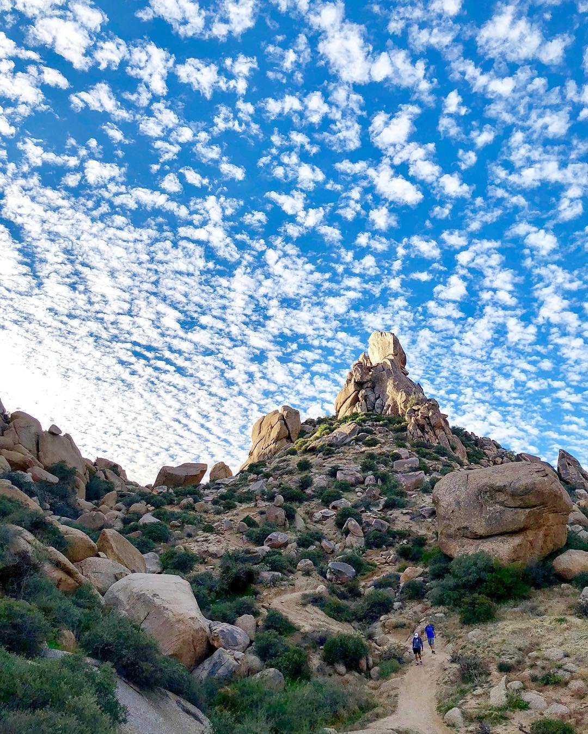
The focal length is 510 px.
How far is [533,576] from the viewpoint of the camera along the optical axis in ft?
68.8

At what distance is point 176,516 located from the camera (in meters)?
34.2

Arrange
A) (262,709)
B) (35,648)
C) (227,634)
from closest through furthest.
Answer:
(35,648) → (262,709) → (227,634)

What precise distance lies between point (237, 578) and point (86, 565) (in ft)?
25.7

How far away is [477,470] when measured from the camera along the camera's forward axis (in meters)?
25.6

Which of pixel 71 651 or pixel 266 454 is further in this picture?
pixel 266 454

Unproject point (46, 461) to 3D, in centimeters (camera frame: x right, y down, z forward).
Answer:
(-1867, 717, 3831)

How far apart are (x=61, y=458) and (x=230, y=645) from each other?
29058mm

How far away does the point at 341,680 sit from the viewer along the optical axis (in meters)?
16.0

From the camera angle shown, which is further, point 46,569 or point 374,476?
point 374,476

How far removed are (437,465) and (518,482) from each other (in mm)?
20031

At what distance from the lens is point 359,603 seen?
22.3m

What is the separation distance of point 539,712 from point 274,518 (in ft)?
68.6

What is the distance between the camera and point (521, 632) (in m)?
16.8

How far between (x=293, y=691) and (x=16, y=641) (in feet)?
24.8

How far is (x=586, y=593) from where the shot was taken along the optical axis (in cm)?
1858

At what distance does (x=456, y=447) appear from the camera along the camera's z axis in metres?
51.5

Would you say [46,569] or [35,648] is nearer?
[35,648]

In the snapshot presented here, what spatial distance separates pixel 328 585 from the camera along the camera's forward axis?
77.4 ft

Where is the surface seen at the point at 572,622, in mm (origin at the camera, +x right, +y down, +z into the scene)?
(9171, 8436, 16719)

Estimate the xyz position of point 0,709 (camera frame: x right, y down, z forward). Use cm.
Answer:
(-358, 418, 620)

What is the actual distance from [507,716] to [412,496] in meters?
24.3

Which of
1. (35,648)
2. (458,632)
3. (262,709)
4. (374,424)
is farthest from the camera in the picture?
(374,424)
